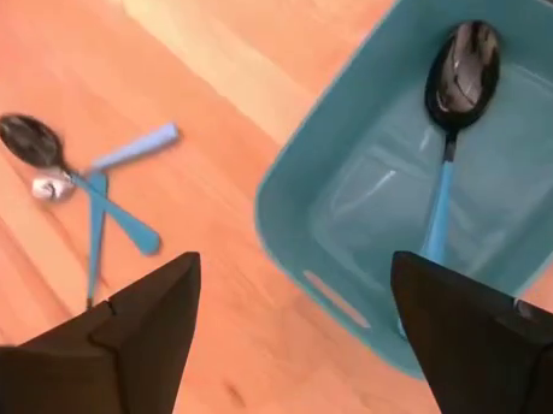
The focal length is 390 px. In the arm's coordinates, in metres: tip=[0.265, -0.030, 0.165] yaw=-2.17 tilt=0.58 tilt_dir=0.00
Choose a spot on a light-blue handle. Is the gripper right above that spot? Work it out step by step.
Light-blue handle: at (163, 136)
Where the gripper would land: (358, 252)
Offset right in the picture ≈ -0.158 m
Offset up in the picture ≈ 0.095 m
Picture right, in the arm's axes = (cos(yaw), sin(yaw)) = (cos(-2.17), sin(-2.17)) = (-0.564, -0.826)
Picture up, in the arm's axes = (-sin(yaw), cos(yaw)) = (0.826, -0.564)
Move = offset right * picture right + offset up * picture up = -0.158 * (-0.564, -0.826) + 0.095 * (0.826, -0.564) = (0.168, 0.077) m
Goal = tip + move = (0.265, -0.030) + (0.168, 0.077) = (0.433, 0.047) m
Length of the move = sqrt(0.168^2 + 0.077^2) = 0.185 m
Lined up (within 0.02 m)? 0.185 >= 0.02, so no
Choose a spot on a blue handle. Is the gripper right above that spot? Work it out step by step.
Blue handle: at (99, 181)
Where the gripper would land: (358, 252)
Offset right in the picture ≈ -0.226 m
Offset up in the picture ≈ 0.061 m
Picture right, in the arm's axes = (cos(yaw), sin(yaw)) = (cos(-2.17), sin(-2.17)) = (-0.564, -0.826)
Picture up, in the arm's axes = (-sin(yaw), cos(yaw)) = (0.826, -0.564)
Move = offset right * picture right + offset up * picture up = -0.226 * (-0.564, -0.826) + 0.061 * (0.826, -0.564) = (0.178, 0.152) m
Goal = tip + move = (0.265, -0.030) + (0.178, 0.152) = (0.443, 0.122) m
Length of the move = sqrt(0.178^2 + 0.152^2) = 0.234 m
Lined up (within 0.02 m)? 0.234 >= 0.02, so no
